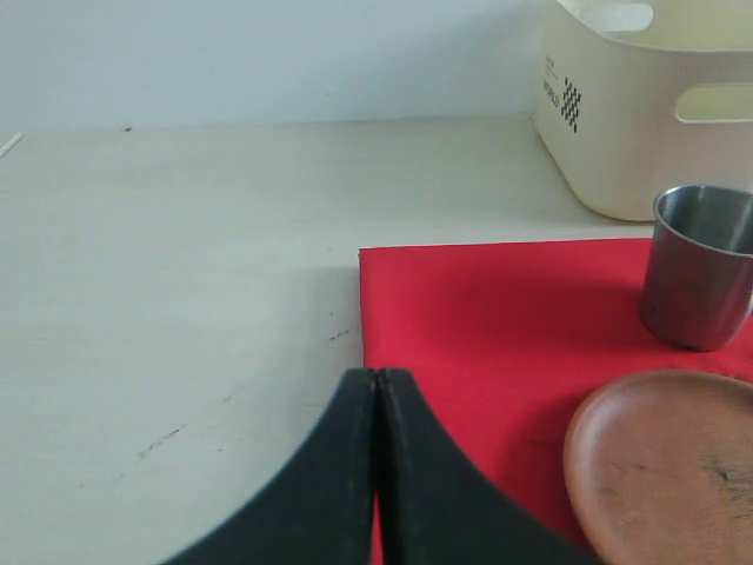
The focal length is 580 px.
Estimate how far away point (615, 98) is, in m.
0.440
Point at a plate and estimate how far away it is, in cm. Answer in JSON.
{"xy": [660, 441], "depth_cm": 29.2}
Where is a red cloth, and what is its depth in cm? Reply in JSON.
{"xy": [506, 330], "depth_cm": 36.4}
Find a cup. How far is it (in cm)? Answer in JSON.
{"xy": [697, 294], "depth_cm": 32.3}
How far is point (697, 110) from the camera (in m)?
0.398
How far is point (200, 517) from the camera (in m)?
0.278
